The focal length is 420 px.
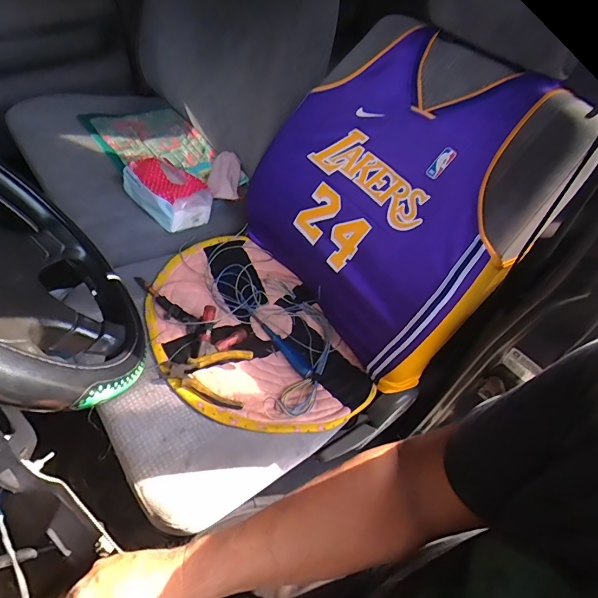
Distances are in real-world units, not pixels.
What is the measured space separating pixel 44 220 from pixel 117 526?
23.74 inches

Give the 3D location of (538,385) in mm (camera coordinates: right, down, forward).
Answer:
(180, 65, 314)

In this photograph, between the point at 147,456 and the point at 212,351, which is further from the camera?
the point at 212,351

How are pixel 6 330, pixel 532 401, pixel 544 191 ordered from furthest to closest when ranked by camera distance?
1. pixel 544 191
2. pixel 6 330
3. pixel 532 401

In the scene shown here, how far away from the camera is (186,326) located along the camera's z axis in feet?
2.53

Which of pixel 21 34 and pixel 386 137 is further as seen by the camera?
pixel 21 34

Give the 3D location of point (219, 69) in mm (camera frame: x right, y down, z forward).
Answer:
(-204, -590, 1074)

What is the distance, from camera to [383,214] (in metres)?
0.72

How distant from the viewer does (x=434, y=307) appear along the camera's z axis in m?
0.67

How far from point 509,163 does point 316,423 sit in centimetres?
50.5

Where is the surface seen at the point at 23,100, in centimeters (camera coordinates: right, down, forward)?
(-81.3, -58.6, 123.1)

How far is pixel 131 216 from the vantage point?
3.150 ft

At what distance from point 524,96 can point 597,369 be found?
0.49 meters

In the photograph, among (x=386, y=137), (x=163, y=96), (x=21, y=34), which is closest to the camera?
(x=386, y=137)

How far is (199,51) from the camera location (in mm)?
1114

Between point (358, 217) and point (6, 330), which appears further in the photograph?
point (358, 217)

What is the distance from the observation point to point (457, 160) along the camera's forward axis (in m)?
0.66

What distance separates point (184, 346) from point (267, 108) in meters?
0.58

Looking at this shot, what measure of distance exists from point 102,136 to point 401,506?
122.9 centimetres

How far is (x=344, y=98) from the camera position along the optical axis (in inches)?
30.62

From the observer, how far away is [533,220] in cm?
58.3

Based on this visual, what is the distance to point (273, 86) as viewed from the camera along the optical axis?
3.078 ft

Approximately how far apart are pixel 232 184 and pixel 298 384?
1.793 ft
